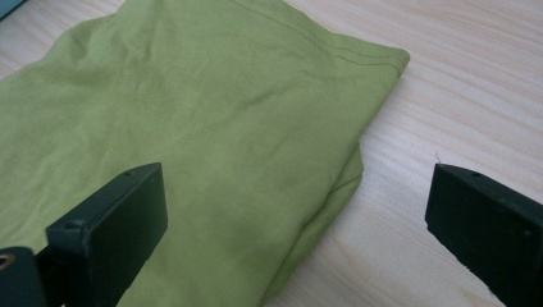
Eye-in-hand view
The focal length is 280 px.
| depth of the point at (205,169) | 14.3cm. |
| the green cloth at pixel (192,128) depth value | 15.6cm. |
| the point at (22,161) camera distance | 13.8cm. |
